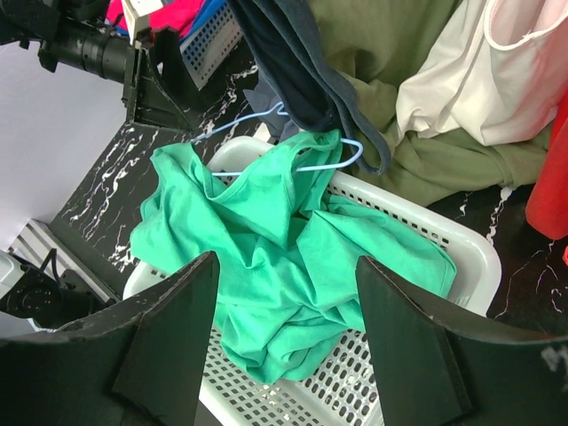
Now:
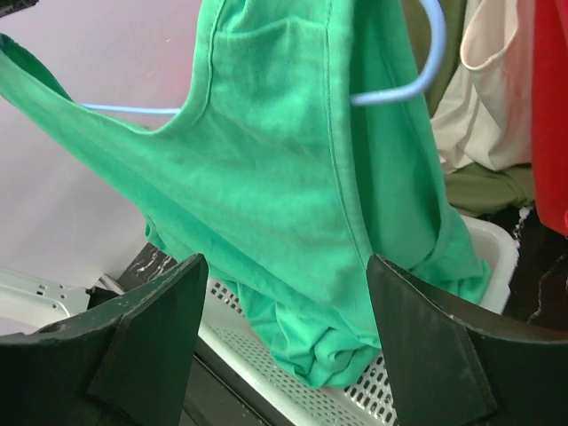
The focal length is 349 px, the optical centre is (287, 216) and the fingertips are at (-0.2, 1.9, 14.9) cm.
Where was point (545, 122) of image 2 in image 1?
out of view
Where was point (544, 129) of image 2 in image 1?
out of view
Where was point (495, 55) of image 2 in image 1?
[536, 34]
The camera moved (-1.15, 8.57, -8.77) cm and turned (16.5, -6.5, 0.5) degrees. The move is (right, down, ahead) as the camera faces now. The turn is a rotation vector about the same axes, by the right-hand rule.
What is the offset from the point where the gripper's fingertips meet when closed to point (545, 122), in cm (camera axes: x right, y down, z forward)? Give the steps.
In image 1: out of view, so can't triangulate
Depth ≈ 27.7 cm
Right of the camera ≈ 20.8 cm
Down from the camera ≈ -7.6 cm
Offset = (right, down, depth) − fingertips = (20.8, -7.6, 27.7) − (-0.2, 1.9, 14.9) = (21.0, -9.5, 12.8) cm
If I closed now, would that point be between the fingertips? no
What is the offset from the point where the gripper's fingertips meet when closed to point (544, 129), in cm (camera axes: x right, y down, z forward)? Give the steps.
In image 1: out of view, so can't triangulate
Depth ≈ 28.2 cm
Right of the camera ≈ 21.1 cm
Down from the camera ≈ -7.2 cm
Offset = (right, down, depth) − fingertips = (21.1, -7.2, 28.2) − (-0.2, 1.9, 14.9) = (21.3, -9.1, 13.3) cm
If I closed now, would that point be between the fingertips? no
